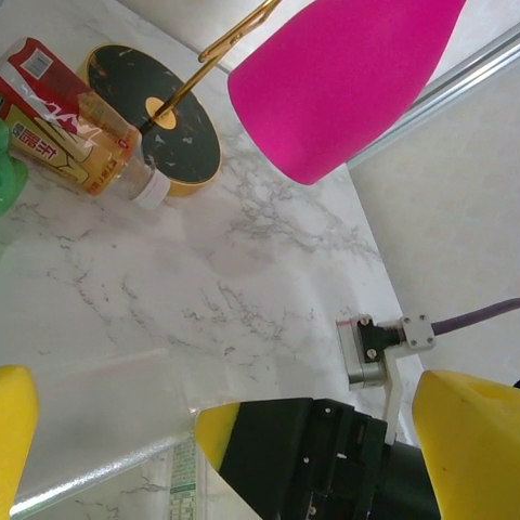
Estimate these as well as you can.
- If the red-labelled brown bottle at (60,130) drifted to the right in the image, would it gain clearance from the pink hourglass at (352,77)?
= no
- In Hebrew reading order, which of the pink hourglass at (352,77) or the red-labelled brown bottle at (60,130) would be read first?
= the pink hourglass
